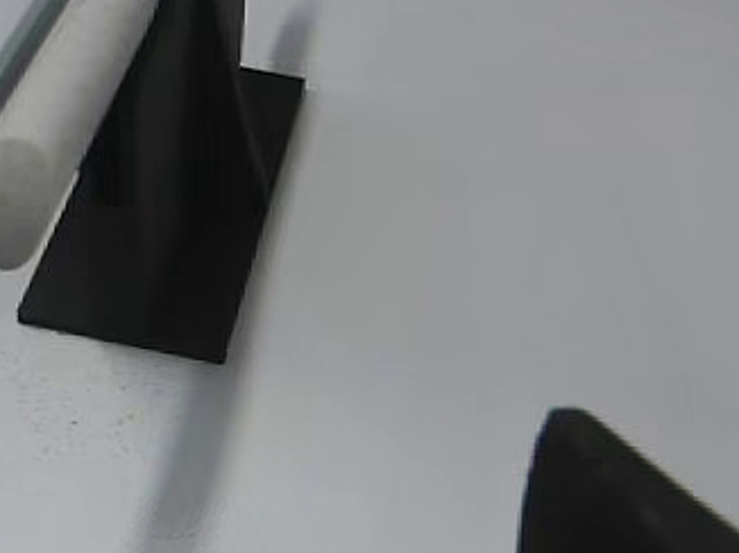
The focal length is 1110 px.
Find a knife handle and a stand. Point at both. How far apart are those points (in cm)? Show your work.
Knife handle: at (80, 89), depth ≈ 28.0 cm
Stand: at (180, 205), depth ≈ 41.7 cm
Difference in the image plane ≈ 2.5 cm
Depth difference = 41.7 - 28.0 = 13.7 cm
Total distance = sqrt(difference in the image plane^2 + depth difference^2) = sqrt(2.5^2 + 13.7^2) = 13.9 cm
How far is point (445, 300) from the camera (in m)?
0.431
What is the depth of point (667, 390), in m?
0.410
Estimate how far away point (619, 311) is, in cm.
43.2
